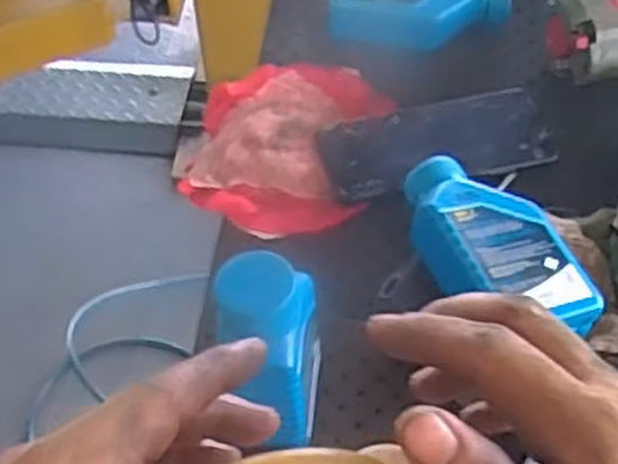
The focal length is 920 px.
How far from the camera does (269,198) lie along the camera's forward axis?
65.9 centimetres

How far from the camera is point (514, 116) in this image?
0.68 meters

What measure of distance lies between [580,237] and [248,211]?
0.745ft

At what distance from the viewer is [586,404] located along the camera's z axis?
262mm

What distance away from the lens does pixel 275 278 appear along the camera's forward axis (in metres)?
0.46

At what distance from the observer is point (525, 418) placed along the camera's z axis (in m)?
0.27

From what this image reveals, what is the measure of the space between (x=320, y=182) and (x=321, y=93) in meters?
0.09

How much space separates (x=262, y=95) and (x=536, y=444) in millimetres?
500

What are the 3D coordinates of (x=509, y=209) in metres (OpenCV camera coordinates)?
(0.126, -0.014, 0.574)

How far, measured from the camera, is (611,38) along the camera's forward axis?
0.68 m

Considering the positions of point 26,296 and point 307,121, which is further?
point 26,296

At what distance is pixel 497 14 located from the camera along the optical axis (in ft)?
2.47

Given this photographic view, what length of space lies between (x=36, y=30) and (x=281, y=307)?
50.57 inches

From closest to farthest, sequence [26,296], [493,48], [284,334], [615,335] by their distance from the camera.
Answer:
[284,334]
[615,335]
[493,48]
[26,296]

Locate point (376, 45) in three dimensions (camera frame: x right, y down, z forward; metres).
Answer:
(0.054, -0.146, 0.746)

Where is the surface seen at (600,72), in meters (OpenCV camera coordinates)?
(0.218, -0.119, 0.691)

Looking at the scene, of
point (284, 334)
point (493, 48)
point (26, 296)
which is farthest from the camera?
point (26, 296)

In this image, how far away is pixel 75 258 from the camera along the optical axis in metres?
2.13

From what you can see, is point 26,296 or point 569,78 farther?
point 26,296

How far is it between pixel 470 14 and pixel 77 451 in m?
0.56

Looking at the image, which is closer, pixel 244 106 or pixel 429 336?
pixel 429 336

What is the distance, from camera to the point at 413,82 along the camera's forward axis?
753mm

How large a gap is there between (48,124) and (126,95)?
193 millimetres
